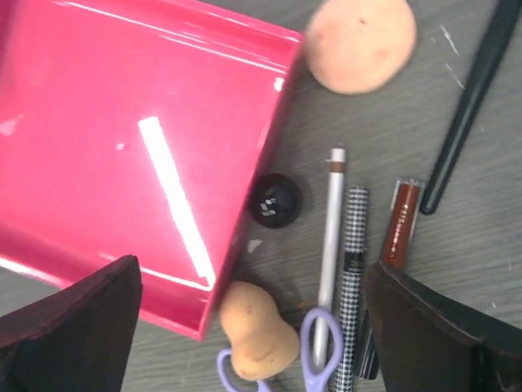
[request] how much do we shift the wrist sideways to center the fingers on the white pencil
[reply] 4.5 centimetres to the right
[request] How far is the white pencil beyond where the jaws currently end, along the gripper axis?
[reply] around 9.6 centimetres
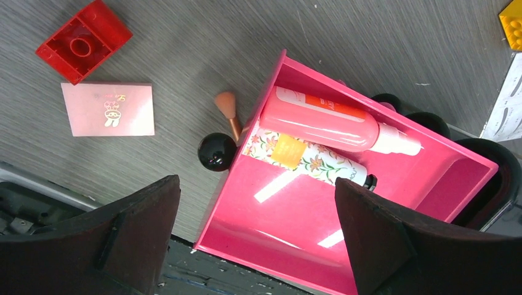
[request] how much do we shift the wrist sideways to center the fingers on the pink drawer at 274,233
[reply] 1.6 centimetres to the right
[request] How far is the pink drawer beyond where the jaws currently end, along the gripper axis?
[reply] around 2.0 centimetres
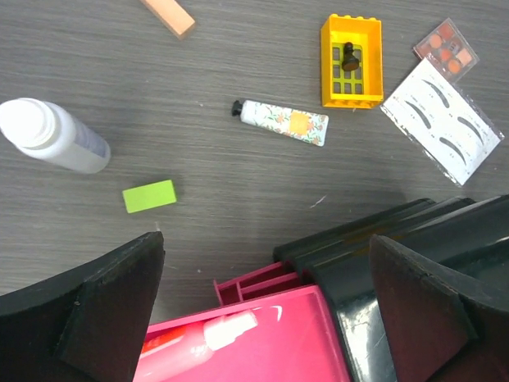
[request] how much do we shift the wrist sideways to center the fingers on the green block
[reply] 12.0 centimetres to the left
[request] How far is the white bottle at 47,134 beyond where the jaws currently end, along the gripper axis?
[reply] around 10.9 centimetres
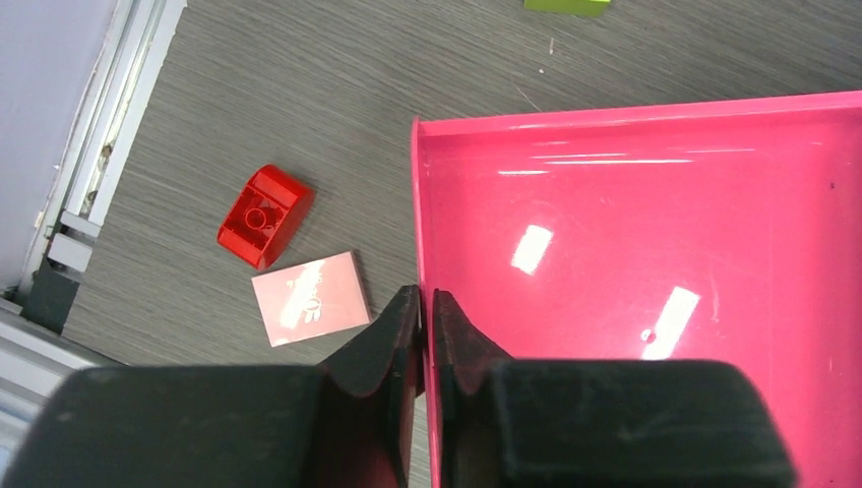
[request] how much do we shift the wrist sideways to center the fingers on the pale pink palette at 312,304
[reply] 8.0 centimetres to the left
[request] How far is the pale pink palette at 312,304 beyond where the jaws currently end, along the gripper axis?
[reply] around 8.3 centimetres
